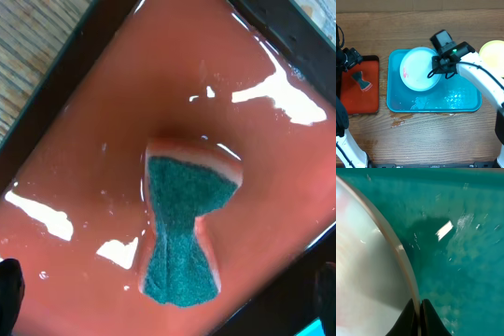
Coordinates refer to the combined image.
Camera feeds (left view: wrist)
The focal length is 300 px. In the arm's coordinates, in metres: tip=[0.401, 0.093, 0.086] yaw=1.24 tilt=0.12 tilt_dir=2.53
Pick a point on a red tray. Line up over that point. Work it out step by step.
Red tray: pixel (85, 140)
Where the gripper would land: (164, 195)
Offset right in the image: about -0.044 m
Offset up in the image: about 0.022 m
Image right, in the arm's axes = (cos(yaw), sin(yaw)) = (cos(1.24), sin(1.24)) = (0.325, 0.946)
Image up, in the arm's axes = (-sin(yaw), cos(yaw)) = (-0.946, 0.325)
Move = offset right * image right + offset up * image up = -0.044 * (0.325, 0.946) + 0.022 * (-0.946, 0.325) = (-0.035, -0.034) m
Goal = tip + move = (0.401, 0.093) + (-0.035, -0.034) = (0.366, 0.059) m
Length of the move = sqrt((-0.035)^2 + (-0.034)^2) = 0.049 m
Lined up before the move (within 0.02 m)? 0.049 >= 0.02, so no
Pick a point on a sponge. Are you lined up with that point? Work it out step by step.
Sponge: pixel (183, 223)
Where the gripper would land: (164, 195)
Offset right in the image: about 0.010 m
Offset up in the image: about -0.016 m
Image right, in the arm's axes = (cos(yaw), sin(yaw)) = (cos(1.24), sin(1.24)) = (0.325, 0.946)
Image up, in the arm's axes = (-sin(yaw), cos(yaw)) = (-0.946, 0.325)
Move = offset right * image right + offset up * image up = 0.010 * (0.325, 0.946) + (-0.016) * (-0.946, 0.325) = (0.018, 0.004) m
Goal = tip + move = (0.401, 0.093) + (0.018, 0.004) = (0.419, 0.097) m
Length of the move = sqrt(0.018^2 + 0.004^2) = 0.018 m
Lined up (within 0.02 m)? 0.018 < 0.02, so yes
